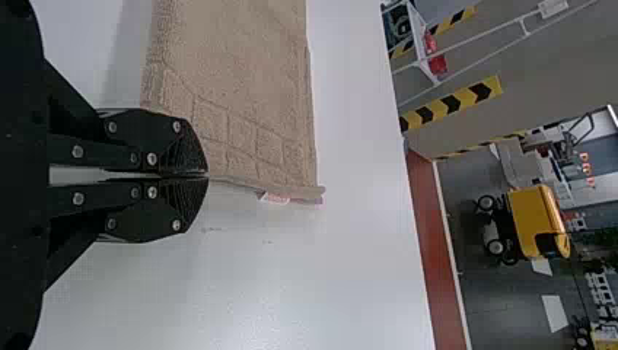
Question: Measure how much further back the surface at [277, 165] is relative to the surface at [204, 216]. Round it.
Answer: about 2 inches

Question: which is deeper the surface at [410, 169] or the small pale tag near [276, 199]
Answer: the surface at [410, 169]

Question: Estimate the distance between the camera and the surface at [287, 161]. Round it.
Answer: about 11 inches

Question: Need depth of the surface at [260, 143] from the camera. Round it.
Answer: about 10 inches

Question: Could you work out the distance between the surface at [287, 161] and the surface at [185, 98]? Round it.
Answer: about 4 inches

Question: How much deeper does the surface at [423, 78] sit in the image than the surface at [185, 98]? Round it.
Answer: about 80 inches

